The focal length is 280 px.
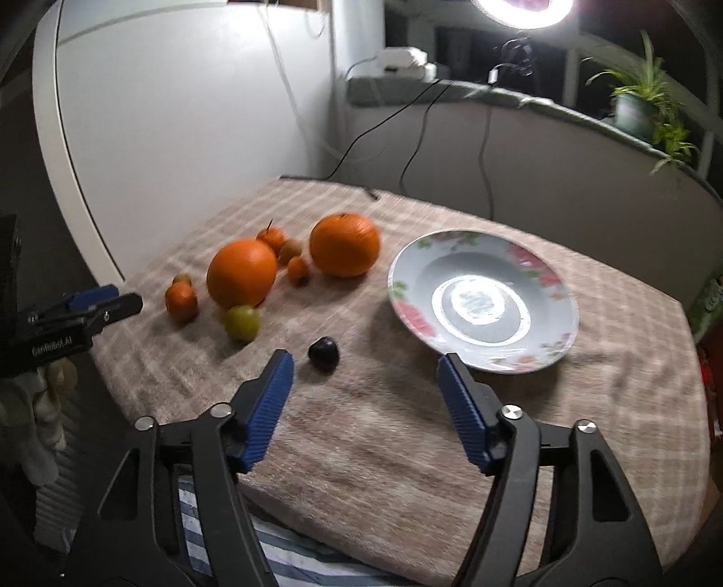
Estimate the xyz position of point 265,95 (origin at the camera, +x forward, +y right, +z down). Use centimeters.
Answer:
(43.8, -19.6, -37.9)

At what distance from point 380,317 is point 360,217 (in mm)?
102

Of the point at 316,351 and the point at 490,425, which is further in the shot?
the point at 316,351

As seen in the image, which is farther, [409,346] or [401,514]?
[409,346]

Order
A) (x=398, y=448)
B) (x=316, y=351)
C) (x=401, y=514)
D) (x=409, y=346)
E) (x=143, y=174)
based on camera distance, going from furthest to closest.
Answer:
(x=143, y=174), (x=409, y=346), (x=316, y=351), (x=398, y=448), (x=401, y=514)

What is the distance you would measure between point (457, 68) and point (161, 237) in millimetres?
1390

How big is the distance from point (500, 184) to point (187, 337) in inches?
25.75

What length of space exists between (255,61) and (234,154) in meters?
0.20

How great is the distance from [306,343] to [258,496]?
0.13 m

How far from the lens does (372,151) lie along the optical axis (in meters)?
0.66

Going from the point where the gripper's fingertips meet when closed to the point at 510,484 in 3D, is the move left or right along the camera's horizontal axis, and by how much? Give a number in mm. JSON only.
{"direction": "right", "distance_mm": 33}

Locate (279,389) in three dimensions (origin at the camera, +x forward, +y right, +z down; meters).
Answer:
(0.096, -0.031, 0.039)

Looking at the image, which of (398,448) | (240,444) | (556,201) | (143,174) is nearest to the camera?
(240,444)

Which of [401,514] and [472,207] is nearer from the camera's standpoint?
[401,514]

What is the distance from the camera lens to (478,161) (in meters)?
0.55

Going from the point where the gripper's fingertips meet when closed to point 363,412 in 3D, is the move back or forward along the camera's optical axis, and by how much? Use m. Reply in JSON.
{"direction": "forward", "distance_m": 0.052}

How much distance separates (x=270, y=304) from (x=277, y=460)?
15.1 centimetres

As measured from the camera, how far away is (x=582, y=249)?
1.737 ft

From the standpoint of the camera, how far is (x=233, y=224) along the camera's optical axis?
0.39 meters

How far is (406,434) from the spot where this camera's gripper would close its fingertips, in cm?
7.8

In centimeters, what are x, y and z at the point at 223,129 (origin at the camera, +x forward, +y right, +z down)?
(39.5, -25.0, -27.7)

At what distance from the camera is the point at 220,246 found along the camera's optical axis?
0.35m

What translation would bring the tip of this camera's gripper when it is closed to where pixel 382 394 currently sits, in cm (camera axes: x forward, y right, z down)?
(6.2, 1.3, 4.3)

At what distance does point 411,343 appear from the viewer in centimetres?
22.4

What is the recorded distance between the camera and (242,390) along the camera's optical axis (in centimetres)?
8.3

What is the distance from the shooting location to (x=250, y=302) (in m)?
0.24

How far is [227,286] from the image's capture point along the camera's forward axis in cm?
22.6
